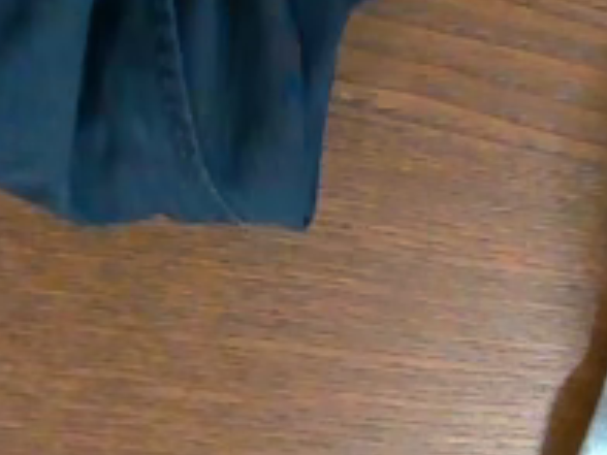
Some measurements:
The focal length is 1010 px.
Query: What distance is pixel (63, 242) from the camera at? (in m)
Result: 0.180 metres
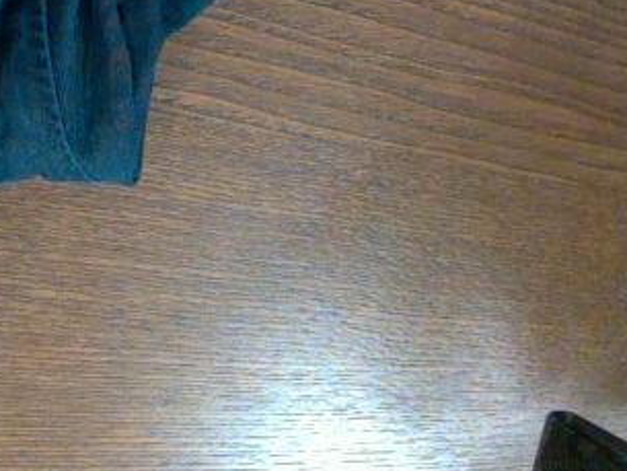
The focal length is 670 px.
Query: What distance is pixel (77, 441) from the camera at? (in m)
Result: 0.197 metres
